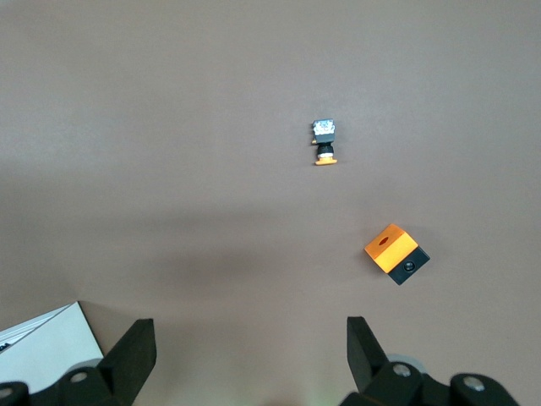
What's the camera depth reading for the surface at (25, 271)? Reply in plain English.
The depth is 66.4 centimetres.
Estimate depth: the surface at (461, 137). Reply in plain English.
Close to 58.6 centimetres.
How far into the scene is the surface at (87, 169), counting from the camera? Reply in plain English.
Approximately 62.7 centimetres.
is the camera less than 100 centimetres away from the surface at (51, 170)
yep
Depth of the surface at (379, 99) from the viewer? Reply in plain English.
Roughly 58.3 centimetres.
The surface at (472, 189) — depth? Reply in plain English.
59.9 centimetres, roughly.
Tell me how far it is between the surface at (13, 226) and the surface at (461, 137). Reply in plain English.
Roughly 88.1 centimetres.
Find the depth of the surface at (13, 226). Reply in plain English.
65.0 centimetres from the camera.
